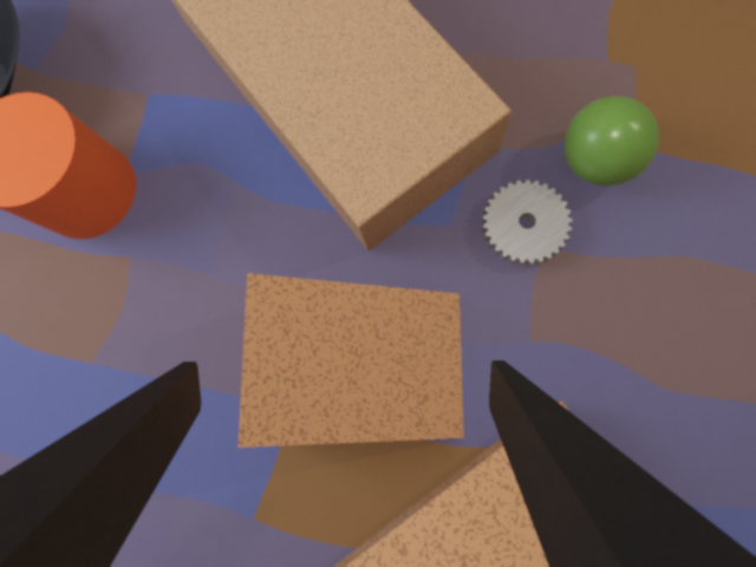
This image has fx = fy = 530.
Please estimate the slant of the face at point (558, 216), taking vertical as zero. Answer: 90°.
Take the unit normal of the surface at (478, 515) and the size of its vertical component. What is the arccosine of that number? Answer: 0°.
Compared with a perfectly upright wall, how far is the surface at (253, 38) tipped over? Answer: 90°.
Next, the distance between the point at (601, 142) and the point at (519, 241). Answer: 2 in.
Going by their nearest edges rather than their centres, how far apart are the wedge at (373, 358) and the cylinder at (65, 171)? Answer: 4 in.
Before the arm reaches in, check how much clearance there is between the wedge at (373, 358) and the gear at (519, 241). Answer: 1 in.
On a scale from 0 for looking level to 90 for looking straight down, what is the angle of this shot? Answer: 77°.
